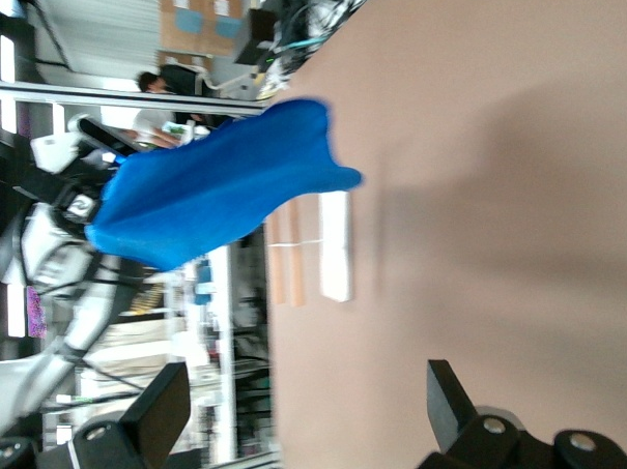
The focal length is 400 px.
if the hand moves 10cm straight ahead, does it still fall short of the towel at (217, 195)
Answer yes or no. yes
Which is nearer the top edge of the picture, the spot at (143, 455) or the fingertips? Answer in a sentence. The fingertips are closer to the top edge than the spot at (143, 455).
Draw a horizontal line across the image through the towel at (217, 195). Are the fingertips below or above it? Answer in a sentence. In the image, the fingertips are below the towel at (217, 195).
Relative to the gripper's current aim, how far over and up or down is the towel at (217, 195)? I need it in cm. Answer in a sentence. The move is 7.9cm left and 6.3cm up.
